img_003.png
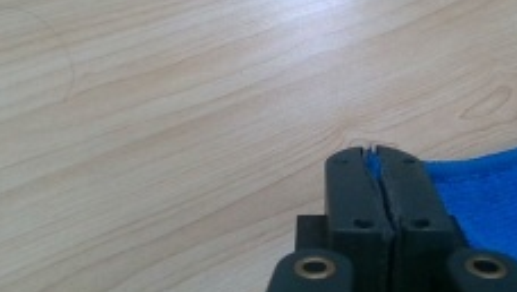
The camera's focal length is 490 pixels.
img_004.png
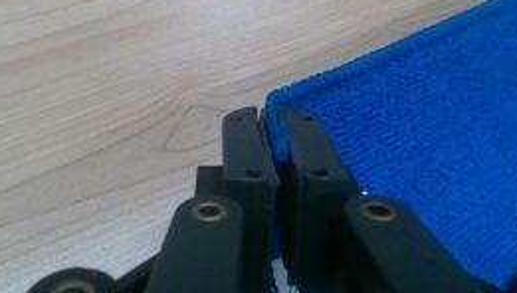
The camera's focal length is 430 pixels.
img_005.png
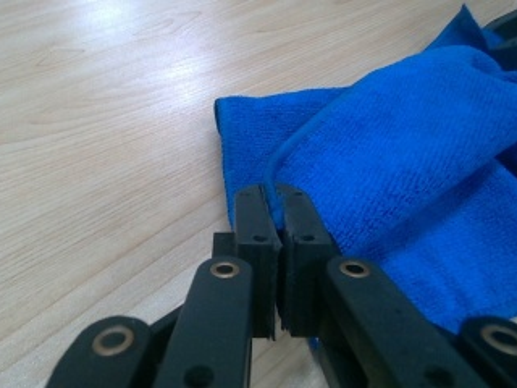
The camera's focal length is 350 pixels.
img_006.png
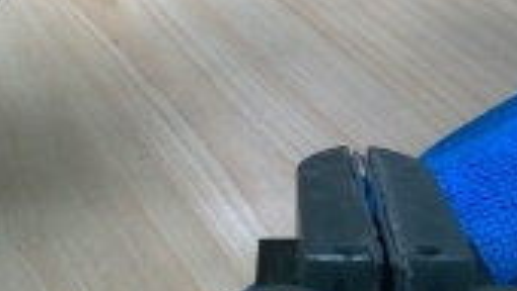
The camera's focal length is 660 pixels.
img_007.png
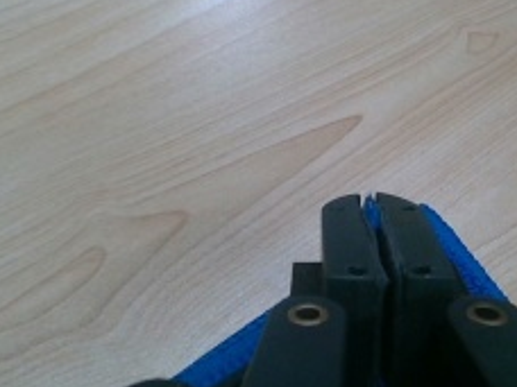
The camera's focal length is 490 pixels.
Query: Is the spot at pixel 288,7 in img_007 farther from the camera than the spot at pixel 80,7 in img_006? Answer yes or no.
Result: No.
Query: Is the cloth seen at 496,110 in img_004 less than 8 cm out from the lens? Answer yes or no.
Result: No.
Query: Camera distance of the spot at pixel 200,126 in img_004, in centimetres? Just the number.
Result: 14.3
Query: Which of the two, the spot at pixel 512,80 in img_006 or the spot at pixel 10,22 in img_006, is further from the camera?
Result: spot at pixel 10,22 in img_006
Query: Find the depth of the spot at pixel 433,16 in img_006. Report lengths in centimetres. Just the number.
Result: 26.4
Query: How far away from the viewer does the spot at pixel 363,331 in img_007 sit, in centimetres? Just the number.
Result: 7.8
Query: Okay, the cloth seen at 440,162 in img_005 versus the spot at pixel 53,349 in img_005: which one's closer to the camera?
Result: spot at pixel 53,349 in img_005
